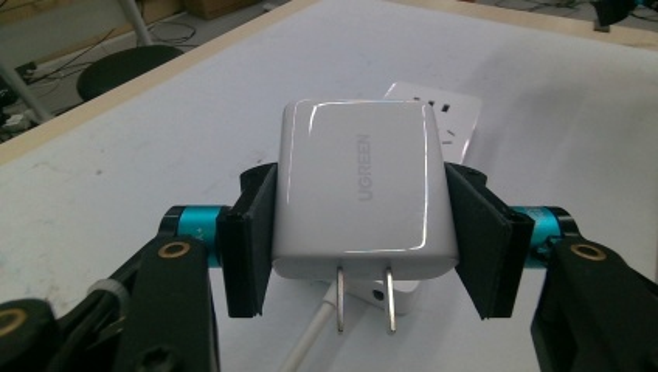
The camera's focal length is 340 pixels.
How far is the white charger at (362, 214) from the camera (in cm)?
9.2
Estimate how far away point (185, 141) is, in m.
0.336
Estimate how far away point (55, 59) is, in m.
1.946
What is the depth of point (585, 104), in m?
0.350
